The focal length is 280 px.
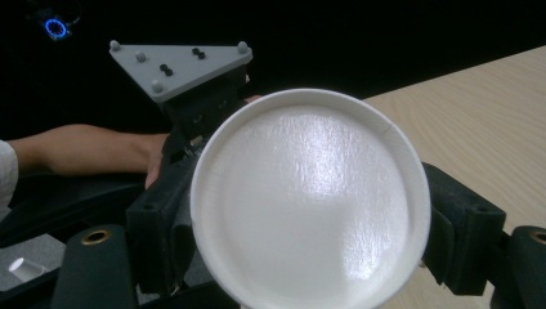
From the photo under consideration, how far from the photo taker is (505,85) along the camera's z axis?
0.393 metres

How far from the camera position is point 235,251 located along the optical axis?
7.8cm

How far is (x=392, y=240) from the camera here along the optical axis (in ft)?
0.261

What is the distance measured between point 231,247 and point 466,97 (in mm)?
448

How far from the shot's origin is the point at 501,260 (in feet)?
0.209

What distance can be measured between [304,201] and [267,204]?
0.011 metres

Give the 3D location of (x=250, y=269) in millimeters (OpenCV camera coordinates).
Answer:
(-6, 32, 78)

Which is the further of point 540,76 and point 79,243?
point 540,76

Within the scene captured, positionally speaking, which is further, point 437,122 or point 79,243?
point 437,122

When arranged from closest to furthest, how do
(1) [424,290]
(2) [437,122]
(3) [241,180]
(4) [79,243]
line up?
(4) [79,243] < (3) [241,180] < (1) [424,290] < (2) [437,122]

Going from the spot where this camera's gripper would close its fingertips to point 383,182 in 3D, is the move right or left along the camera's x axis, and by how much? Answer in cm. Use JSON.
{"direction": "right", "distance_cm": 2.4}

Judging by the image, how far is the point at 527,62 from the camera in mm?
418

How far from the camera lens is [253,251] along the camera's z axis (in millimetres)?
80

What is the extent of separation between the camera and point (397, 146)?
81mm

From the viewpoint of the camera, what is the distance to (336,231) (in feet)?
0.272

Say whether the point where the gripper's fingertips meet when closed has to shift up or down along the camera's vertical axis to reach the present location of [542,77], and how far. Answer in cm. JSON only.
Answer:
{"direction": "up", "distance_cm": 11.1}

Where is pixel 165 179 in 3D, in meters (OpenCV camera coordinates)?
(-0.031, 0.007, 0.081)

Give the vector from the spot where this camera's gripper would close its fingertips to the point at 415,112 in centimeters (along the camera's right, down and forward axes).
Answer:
(19.8, -6.7, 29.2)

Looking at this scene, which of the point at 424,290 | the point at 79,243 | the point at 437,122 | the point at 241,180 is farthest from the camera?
the point at 437,122

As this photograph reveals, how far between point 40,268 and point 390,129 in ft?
4.593

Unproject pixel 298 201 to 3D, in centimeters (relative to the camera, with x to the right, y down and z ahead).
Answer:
(0.8, 1.4, 8.5)

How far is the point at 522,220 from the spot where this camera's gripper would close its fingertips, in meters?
0.261

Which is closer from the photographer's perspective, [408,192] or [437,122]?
[408,192]

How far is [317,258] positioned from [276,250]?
0.012 m

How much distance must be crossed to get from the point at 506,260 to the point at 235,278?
6.4 centimetres

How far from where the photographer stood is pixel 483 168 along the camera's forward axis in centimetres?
30.0

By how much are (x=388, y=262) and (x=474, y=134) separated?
34.4 cm
